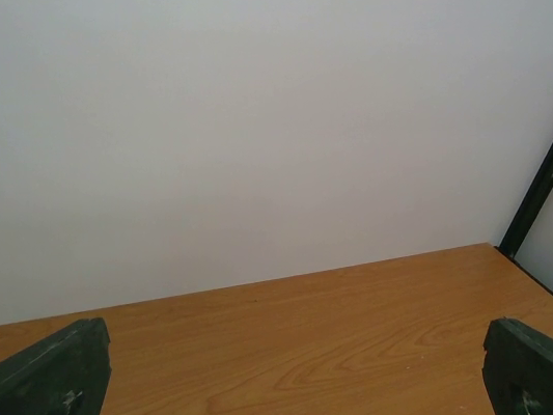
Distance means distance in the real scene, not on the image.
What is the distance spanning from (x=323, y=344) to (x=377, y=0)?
48.0 centimetres

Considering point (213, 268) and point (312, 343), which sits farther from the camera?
point (213, 268)

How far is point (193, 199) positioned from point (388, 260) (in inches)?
16.90

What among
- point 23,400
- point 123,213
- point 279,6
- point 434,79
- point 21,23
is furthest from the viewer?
point 434,79

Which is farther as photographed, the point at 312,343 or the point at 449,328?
the point at 449,328

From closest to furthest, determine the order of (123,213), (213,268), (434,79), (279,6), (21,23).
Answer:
(21,23) → (279,6) → (123,213) → (434,79) → (213,268)

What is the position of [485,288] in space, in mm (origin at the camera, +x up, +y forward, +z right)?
(-157, 762, 401)

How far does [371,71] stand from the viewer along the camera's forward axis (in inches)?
21.39

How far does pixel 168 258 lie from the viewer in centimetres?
60.8

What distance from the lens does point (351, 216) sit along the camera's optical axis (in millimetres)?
693

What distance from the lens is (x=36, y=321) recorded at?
22.99 inches

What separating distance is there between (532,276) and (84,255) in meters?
0.898

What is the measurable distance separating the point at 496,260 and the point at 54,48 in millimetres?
863

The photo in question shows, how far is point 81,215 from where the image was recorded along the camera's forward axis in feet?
1.707

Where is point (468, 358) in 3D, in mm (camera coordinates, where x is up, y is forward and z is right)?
(-234, 618, 298)

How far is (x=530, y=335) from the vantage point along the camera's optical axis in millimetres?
78

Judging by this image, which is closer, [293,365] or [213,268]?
[293,365]

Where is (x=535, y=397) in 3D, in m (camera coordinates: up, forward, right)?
(-0.036, 0.075, 0.049)

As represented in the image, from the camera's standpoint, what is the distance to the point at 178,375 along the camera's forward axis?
540 mm

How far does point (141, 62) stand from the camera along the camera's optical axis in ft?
1.449

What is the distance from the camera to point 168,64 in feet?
1.484

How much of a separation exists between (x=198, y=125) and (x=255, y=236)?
0.691ft

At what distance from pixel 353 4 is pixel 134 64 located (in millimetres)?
267
